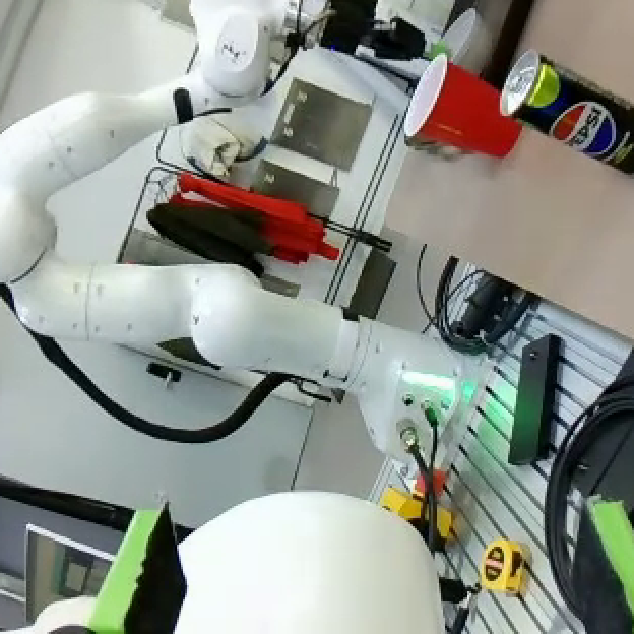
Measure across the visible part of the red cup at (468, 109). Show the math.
Real size ~ 8.1 cm
Endpoints: (446, 145), (485, 83)
Size in pixels = sqrt((485 - 446)**2 + (145 - 83)**2) = 73 px
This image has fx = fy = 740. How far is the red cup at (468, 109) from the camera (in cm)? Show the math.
Depth = focal length * real size / size in pixels = 740 * 8.1 / 73 = 82.1 cm
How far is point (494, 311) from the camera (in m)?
0.999
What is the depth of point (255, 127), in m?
4.700
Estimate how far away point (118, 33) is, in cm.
432.1
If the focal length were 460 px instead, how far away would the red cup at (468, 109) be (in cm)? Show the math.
Depth = focal length * real size / size in pixels = 460 * 8.1 / 73 = 51.0 cm
